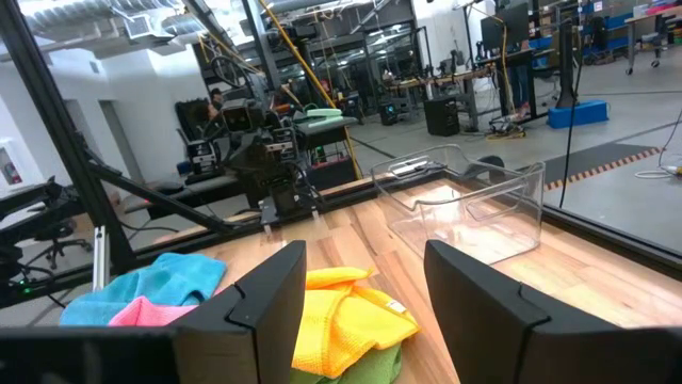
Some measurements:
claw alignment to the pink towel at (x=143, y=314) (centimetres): 17.0 to the left and 13.3 down
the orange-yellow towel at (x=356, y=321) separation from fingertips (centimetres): 21.6
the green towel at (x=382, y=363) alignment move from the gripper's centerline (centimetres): 2.7 to the right and 18.9 down
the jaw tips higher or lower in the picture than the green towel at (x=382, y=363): higher
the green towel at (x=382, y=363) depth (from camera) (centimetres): 30.2
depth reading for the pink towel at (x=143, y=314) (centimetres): 27.9
